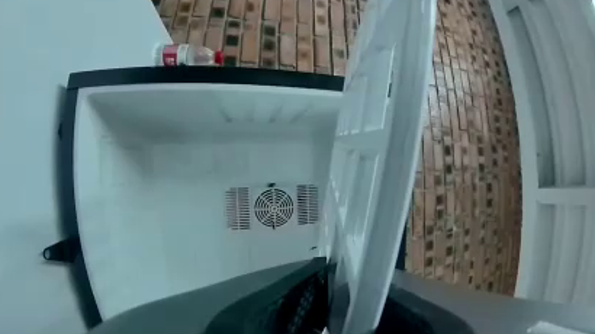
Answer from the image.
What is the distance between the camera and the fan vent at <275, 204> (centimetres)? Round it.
Close to 43 centimetres.
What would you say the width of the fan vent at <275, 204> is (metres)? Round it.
Best guess: 0.08 metres.
